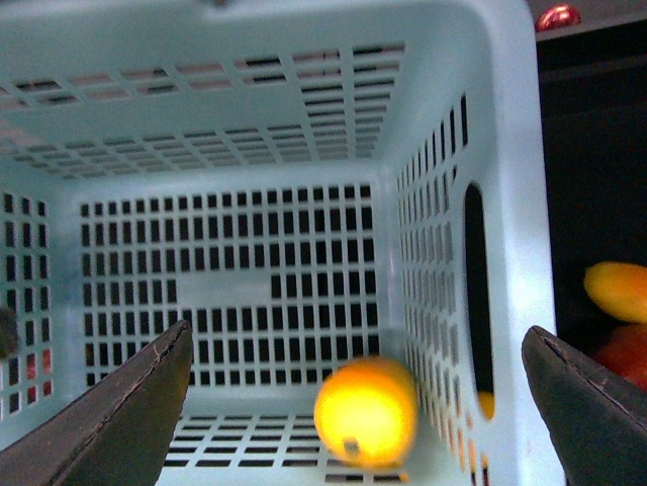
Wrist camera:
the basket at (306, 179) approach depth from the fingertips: 268 millimeters
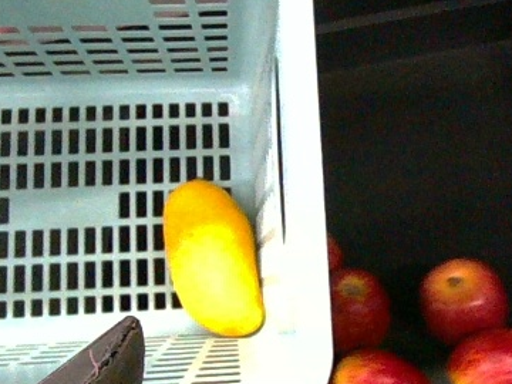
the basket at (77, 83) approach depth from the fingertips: 369 millimeters
